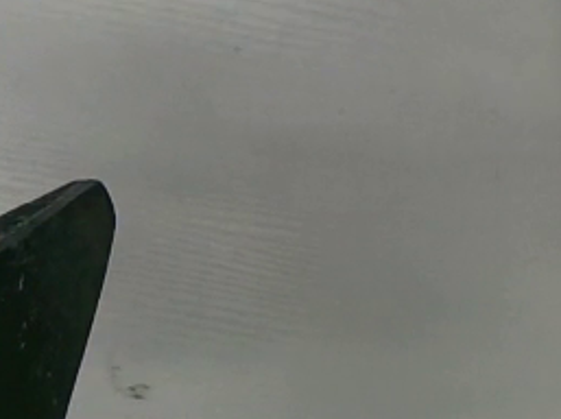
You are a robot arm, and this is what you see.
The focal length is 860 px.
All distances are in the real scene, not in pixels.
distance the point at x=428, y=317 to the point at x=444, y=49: 10.5 cm
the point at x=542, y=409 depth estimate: 35.4 cm
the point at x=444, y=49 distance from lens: 31.5 cm
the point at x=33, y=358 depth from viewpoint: 12.6 cm
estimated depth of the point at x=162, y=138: 31.0 cm
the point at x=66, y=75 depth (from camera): 30.1 cm
